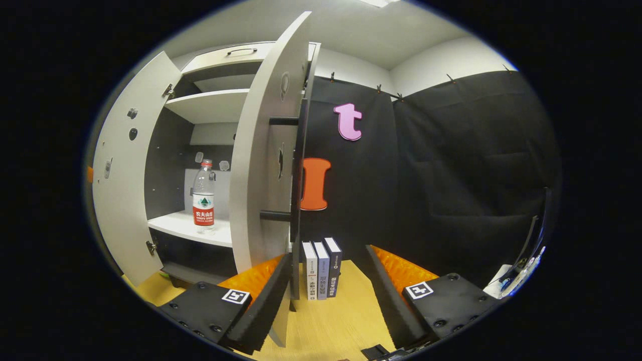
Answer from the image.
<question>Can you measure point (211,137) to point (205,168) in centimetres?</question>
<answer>34.4 cm</answer>
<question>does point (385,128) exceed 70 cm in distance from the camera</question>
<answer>yes</answer>
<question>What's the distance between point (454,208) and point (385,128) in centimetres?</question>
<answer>74.3 cm</answer>
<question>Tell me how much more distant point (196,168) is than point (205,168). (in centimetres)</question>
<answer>20.4 cm</answer>
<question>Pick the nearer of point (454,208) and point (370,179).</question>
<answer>point (454,208)</answer>
